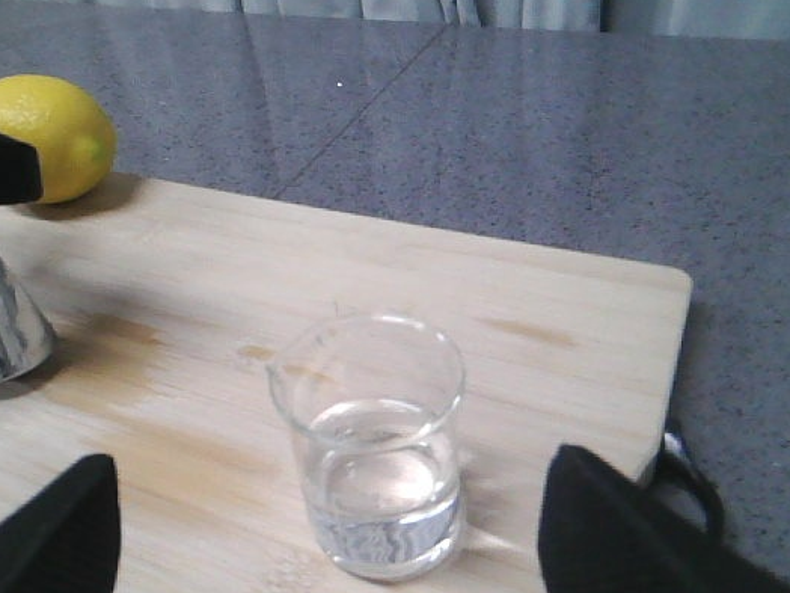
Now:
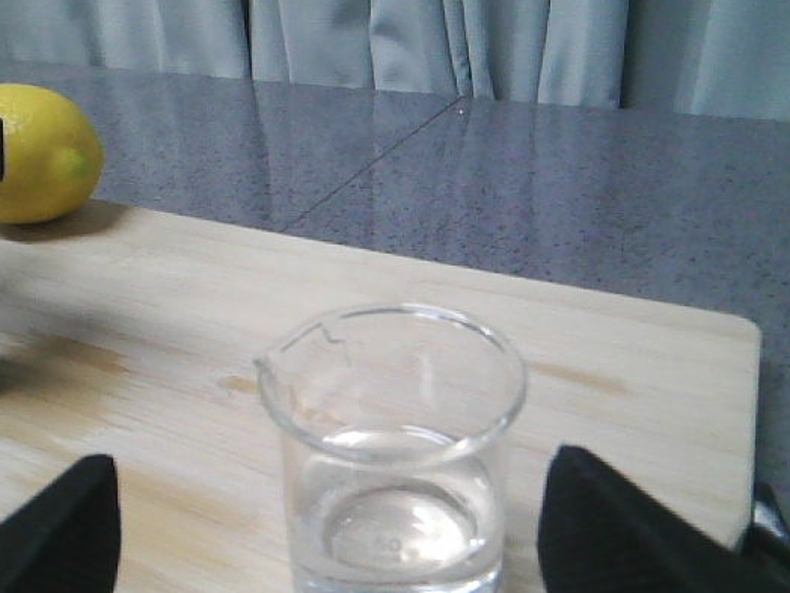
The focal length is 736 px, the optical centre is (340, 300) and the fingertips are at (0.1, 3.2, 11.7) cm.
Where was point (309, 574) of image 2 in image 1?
[317, 511]
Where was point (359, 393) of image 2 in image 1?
[346, 376]
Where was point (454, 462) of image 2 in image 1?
[419, 438]
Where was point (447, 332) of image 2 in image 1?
[410, 335]
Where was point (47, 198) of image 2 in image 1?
[71, 182]
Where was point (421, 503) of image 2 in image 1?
[397, 462]
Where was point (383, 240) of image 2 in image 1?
[374, 196]
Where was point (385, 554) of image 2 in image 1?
[371, 497]
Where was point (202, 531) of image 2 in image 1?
[237, 478]
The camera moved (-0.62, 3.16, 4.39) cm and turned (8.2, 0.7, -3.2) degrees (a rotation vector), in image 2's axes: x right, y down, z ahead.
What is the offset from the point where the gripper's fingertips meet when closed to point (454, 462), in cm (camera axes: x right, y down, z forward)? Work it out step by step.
Match in image 1: (419, 438)
Lens distortion: small
Corrected for the turn = (419, 438) rotated by (-8.2, -0.7, 3.2) degrees = (402, 555)
Parallax in y = 555 - 462 = 93 px
Pixels from centre = 555 - 300 = 255 px
Depth = (focal length × move down - pixels from centre × move ahead) / parallax = (736 × 3.16 - 255 × 4.39) / 93 = (2325.76 - 1119.45) / 93 = 1206.31 / 93 = 13.0 cm
Right of the camera = (x - centre x) × depth / focal length = (454 - 340) × 13.0 / 736 = 2.0 cm
Down from the camera = (y - centre y) × depth / focal length = (462 - 300) × 13.0 / 736 = 2.9 cm
Offset = (right, down, depth) - fingertips = (2.0, 2.9, 13.0) - (0.1, 3.2, 11.7) = (1.9, -0.3, 1.3) cm
Between the fingers? maybe
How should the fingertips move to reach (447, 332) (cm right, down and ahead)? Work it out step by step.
Match in image 1: (410, 335)
Lens distortion: small
Corrected for the turn = (410, 335) rotated by (-8.2, -0.7, 3.2) degrees = (397, 446)
Parallax in y = 446 - 332 = 114 px
Pixels from centre = 446 - 300 = 146 px
Depth = (focal length × move down - pixels from centre × move ahead) / parallax = (736 × 3.16 - 146 × 4.39) / 114 = (2325.76 - 640.94) / 114 = 1684.82 / 114 = 14.8 cm
Right of the camera = (x - centre x) × depth / focal length = (447 - 340) × 14.8 / 736 = 2.2 cm
Down from the camera = (y - centre y) × depth / focal length = (332 - 300) × 14.8 / 736 = 0.6 cm
Offset = (right, down, depth) - fingertips = (2.2, 0.6, 14.8) - (0.1, 3.2, 11.7) = (2.1, -2.6, 3.1) cm
Between the fingers? no
